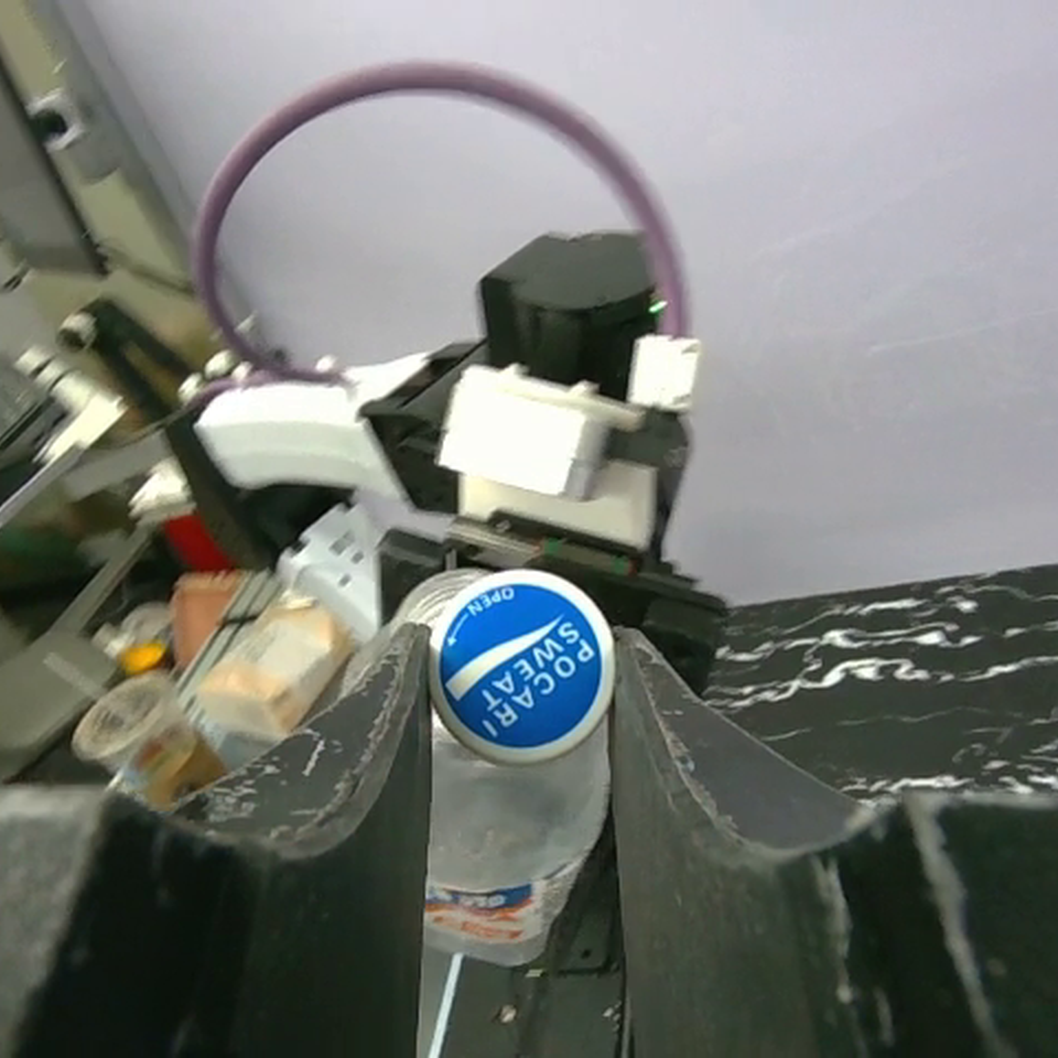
What's the distance to the bottle located at (519, 721) from the camera position?
A: 20.2 inches
B: 10.1 inches
C: 5.0 inches
C: 5.0 inches

Teleop here, how wide is the blue cap located at (523, 644) so I can set the jaws?
A: 1.1 inches
B: 1.9 inches
C: 0.6 inches
D: 3.5 inches
A: 1.1 inches

Please report the distance between the lens and the blue cap located at (523, 644).
A: 5.1 inches
B: 2.3 inches
C: 24.5 inches
D: 11.2 inches
A: 5.1 inches

